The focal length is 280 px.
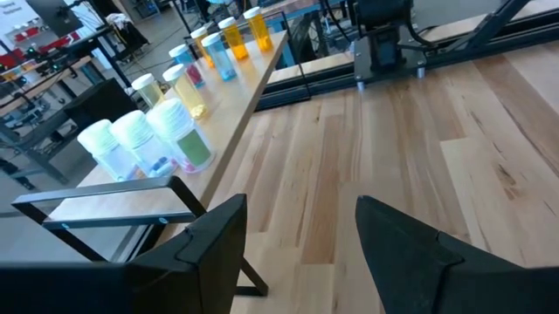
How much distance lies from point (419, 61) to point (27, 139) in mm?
3329

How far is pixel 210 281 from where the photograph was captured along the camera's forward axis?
0.064m

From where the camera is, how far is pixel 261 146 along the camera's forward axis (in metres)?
0.514

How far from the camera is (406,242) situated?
0.072 metres

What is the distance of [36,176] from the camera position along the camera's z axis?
9.821 ft

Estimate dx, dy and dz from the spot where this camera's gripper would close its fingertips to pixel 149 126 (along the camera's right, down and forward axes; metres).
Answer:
(-0.125, -0.048, 0.138)

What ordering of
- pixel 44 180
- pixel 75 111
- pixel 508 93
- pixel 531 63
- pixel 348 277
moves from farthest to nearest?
pixel 44 180 > pixel 75 111 > pixel 531 63 > pixel 508 93 > pixel 348 277

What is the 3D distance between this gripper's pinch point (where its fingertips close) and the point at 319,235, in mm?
233

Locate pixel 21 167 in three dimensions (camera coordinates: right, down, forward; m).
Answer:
(-2.711, 0.081, 2.920)

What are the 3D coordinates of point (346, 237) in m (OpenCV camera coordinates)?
(0.072, 0.087, 0.314)

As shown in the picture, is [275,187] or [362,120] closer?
[275,187]

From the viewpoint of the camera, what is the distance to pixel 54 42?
10.870 feet

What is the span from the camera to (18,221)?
2.451 meters

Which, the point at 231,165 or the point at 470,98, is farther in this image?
the point at 231,165

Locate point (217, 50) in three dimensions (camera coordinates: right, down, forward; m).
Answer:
(-0.088, -0.150, 0.387)

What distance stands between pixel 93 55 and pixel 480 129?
417.1cm

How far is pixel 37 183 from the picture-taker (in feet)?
9.325

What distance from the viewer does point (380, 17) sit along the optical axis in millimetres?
466

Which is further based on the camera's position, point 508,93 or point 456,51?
point 456,51

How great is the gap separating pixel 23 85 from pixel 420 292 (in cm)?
386.3

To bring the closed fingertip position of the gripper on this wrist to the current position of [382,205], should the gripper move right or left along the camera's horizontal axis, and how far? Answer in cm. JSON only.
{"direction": "right", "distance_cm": 2.4}

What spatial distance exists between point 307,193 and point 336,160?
7.0 cm

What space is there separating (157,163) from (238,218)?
0.664 ft

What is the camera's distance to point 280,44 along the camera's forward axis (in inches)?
17.67

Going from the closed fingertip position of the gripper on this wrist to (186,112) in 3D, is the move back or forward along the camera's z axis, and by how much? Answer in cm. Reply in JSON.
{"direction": "forward", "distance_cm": 12.4}

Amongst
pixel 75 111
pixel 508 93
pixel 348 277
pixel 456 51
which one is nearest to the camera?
pixel 348 277

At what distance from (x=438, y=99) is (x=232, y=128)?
33.0 centimetres
